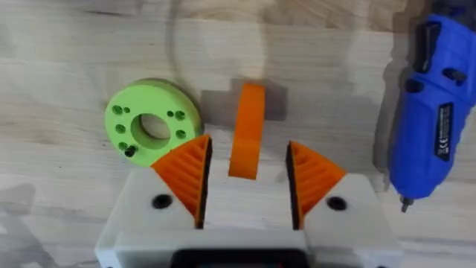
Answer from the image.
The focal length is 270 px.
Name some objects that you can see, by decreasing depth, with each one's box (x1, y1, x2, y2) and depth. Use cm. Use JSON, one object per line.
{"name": "green plastic ring", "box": [105, 79, 202, 167], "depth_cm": 23.8}
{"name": "blue rotary tool", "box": [389, 0, 476, 212], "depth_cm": 19.8}
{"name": "orange plastic block", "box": [228, 83, 265, 179], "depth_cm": 18.8}

